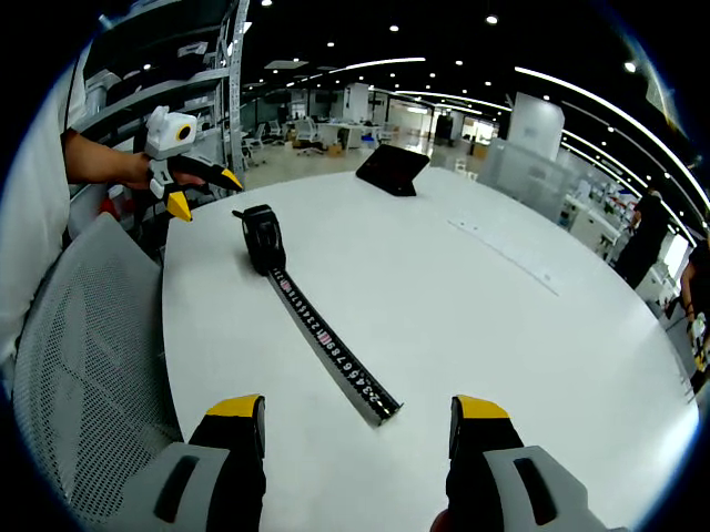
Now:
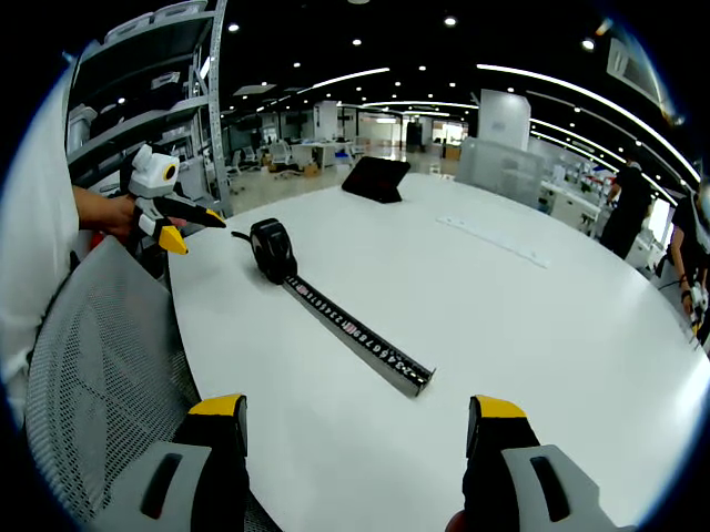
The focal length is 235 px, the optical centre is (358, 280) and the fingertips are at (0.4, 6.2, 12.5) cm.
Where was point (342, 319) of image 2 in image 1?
[318, 327]
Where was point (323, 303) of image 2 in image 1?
[303, 304]
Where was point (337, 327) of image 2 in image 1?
[312, 335]
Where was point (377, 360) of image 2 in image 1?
[345, 381]
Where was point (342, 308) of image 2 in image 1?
[320, 314]
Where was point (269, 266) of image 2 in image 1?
[256, 256]
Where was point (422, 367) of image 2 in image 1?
[390, 397]
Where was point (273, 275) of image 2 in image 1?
[258, 266]
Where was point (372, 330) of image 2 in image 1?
[345, 345]
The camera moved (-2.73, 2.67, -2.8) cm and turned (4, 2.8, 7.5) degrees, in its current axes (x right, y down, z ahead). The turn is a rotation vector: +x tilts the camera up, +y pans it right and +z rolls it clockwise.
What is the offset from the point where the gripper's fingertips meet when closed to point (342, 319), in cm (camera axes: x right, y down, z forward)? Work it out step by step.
Match in image 1: (318, 327)
Lens distortion: small
Without the rotation = (318, 327) rotated by (-4, -2.8, -7.5) degrees = (313, 351)
Parallax in y = 351 − 319 = 32 px
Pixels from centre = 351 − 280 = 71 px
Depth = (focal length × move down − pixels from centre × move ahead) ÷ parallax = (235 × 2.67 − 71 × (-2.8)) ÷ 32 = (627.45 − (-198.8)) ÷ 32 = 826.25 ÷ 32 = 25.8 cm
Right of the camera = (x − centre x) × depth ÷ focal length = (342 − 358) × 25.8 ÷ 235 = -1.8 cm
Down from the camera = (y − centre y) × depth ÷ focal length = (319 − 280) × 25.8 ÷ 235 = 4.3 cm
From the fingertips = (right, down, depth) − fingertips = (-1.8, 4.3, 25.8) − (0.4, 6.2, 12.5) = (-2.2, -1.9, 13.3) cm
Between the fingers? no
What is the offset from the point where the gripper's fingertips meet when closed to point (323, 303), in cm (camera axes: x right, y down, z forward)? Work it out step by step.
Match in image 1: (303, 304)
Lens distortion: small
Without the rotation = (303, 304) rotated by (-4, -2.8, -7.5) degrees = (295, 329)
Parallax in x = 295 − 323 = -28 px
Pixels from centre = 295 − 358 = -63 px
Depth = (focal length × move right − pixels from centre × move ahead) ÷ parallax = (235 × (-2.73) − (-63) × (-2.8)) ÷ (-28) = (-641.55 − 176.4) ÷ (-28) = -817.95 ÷ (-28) = 29.2 cm
Right of the camera = (x − centre x) × depth ÷ focal length = (323 − 358) × 29.2 ÷ 235 = -4.3 cm
Down from the camera = (y − centre y) × depth ÷ focal length = (303 − 280) × 29.2 ÷ 235 = 2.9 cm
From the fingertips = (right, down, depth) − fingertips = (-4.3, 2.9, 29.2) − (0.4, 6.2, 12.5) = (-4.7, -3.3, 16.7) cm
Between the fingers? no
